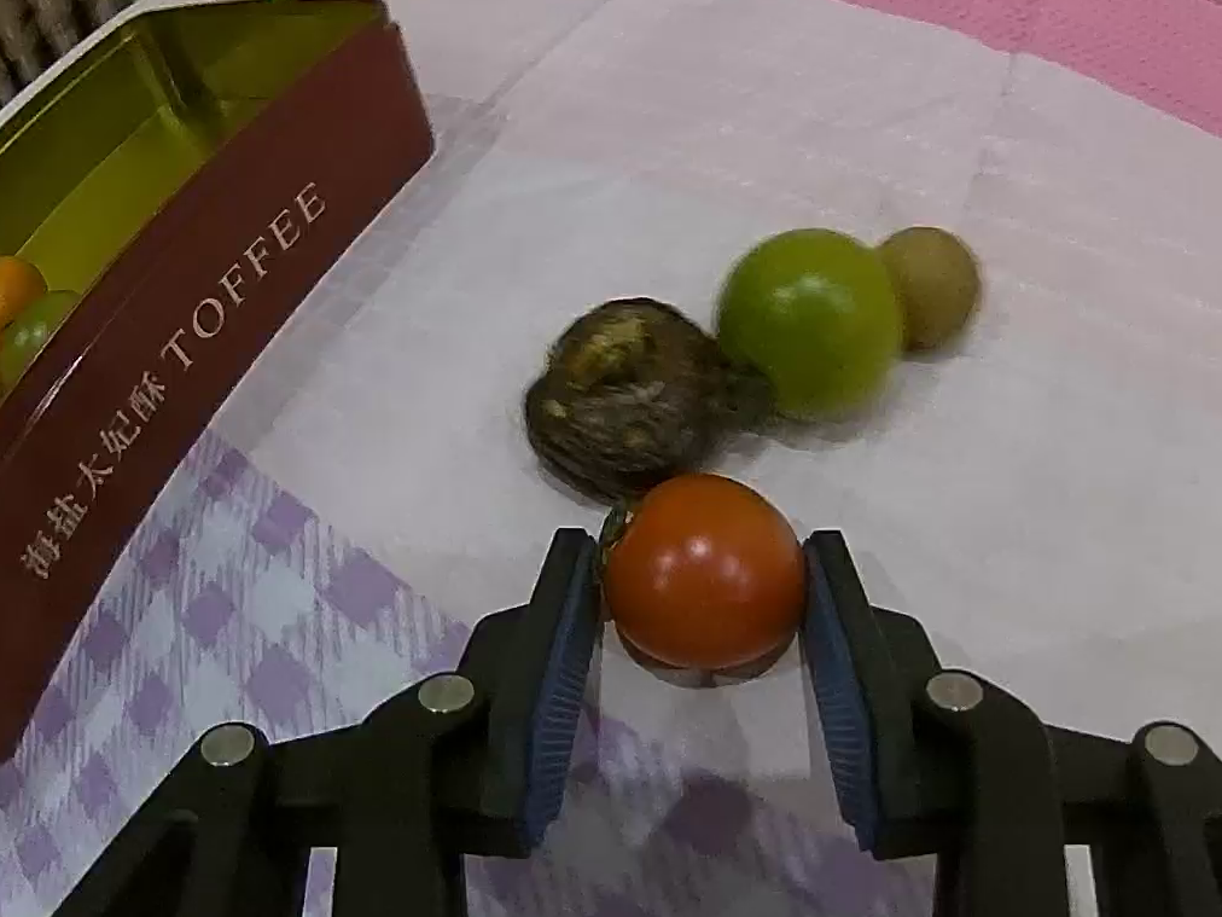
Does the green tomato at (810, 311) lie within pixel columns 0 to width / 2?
No
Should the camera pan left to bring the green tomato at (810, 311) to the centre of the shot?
No
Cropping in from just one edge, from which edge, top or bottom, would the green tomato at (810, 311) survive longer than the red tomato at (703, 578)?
Bottom
